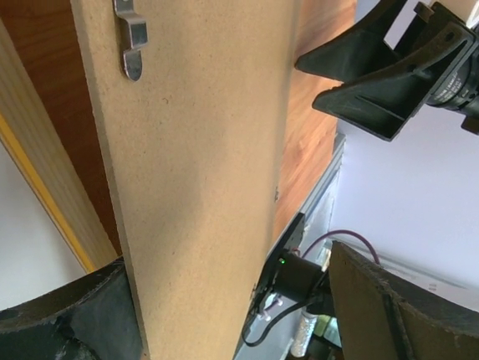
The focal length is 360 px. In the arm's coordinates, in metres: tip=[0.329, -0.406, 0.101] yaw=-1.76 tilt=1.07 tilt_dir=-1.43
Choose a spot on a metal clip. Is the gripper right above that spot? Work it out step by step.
Metal clip: at (130, 60)
Where the gripper would land: (95, 187)
Offset right in the picture ~ -0.027 m (measured in the arm's xy plane; from this camera angle, the point appears right of the landing spot)
Offset up in the picture ~ 0.076 m
Picture right, in the arm's axes = (cos(yaw), sin(yaw)) = (cos(-1.76), sin(-1.76)) = (-0.188, -0.982)
Picture up, in the arm's axes = (-sin(yaw), cos(yaw)) = (0.982, -0.188)
Move = offset right * picture right + offset up * picture up = -0.027 * (-0.188, -0.982) + 0.076 * (0.982, -0.188) = (0.080, 0.012) m
New position = tip + move = (0.329, -0.406) + (0.080, 0.012) = (0.409, -0.394) m
Distance to move = sqrt(0.080**2 + 0.012**2) = 0.081 m
Lined up (within 0.02 m)? 0.081 >= 0.02, so no
